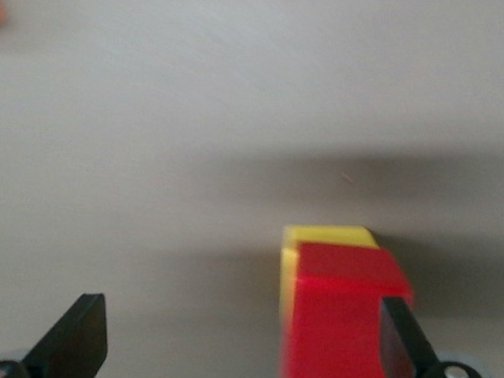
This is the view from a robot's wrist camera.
Input: distance gripper fingertips→the yellow cube at [356, 236]? Reply in plain English.
Output: The yellow cube at [356, 236] sits 13.5 centimetres from the gripper's fingertips.
Input: Give the along-axis distance from the fingertip plane to the red block at [342, 280]. Reply in plain English.
Output: The axial distance from the jaws to the red block at [342, 280] is 3.9 centimetres.
Input: How much lateral travel brings the tool tip in line with the red block at [342, 280]? Reply in plain English.
Output: Compared with the fingertips, the red block at [342, 280] sits off to the side by 4.1 centimetres to the right.
